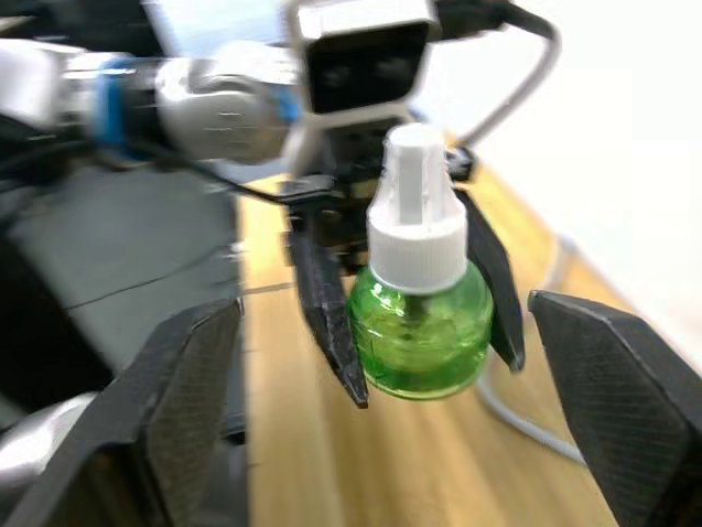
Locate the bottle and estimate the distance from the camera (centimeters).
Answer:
(422, 320), 10.9 centimeters

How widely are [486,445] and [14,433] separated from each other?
350 mm

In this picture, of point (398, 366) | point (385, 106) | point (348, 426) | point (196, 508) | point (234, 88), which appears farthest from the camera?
point (348, 426)

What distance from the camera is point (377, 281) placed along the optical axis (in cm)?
11.2

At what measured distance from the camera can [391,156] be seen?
101 mm

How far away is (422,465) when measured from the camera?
0.867 feet

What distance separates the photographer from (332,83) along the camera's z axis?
0.151m

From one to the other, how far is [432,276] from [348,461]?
0.205 meters

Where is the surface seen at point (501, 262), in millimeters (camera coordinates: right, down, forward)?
(55, 0, 155)

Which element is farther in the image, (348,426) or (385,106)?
(348,426)

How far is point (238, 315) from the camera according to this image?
101 mm

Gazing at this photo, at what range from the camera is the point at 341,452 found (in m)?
0.273

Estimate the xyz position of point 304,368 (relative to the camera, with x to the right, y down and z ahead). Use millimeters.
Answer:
(-35, 80, 323)

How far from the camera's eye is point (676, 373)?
6.4 centimetres

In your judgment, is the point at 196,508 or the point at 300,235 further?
the point at 300,235

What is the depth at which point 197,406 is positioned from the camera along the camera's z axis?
0.072 m

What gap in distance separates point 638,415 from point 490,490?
0.217 m

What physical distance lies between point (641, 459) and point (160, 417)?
72mm
